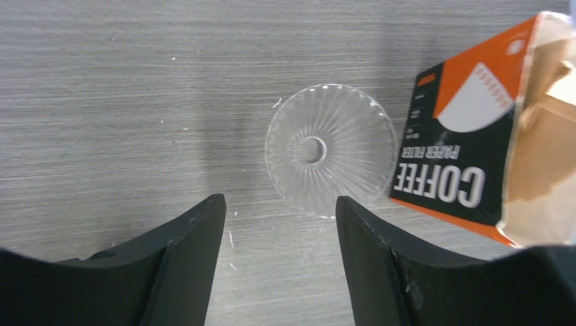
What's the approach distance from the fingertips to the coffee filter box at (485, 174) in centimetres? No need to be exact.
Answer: approximately 3cm
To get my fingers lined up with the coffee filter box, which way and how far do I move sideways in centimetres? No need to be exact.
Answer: right by 13cm
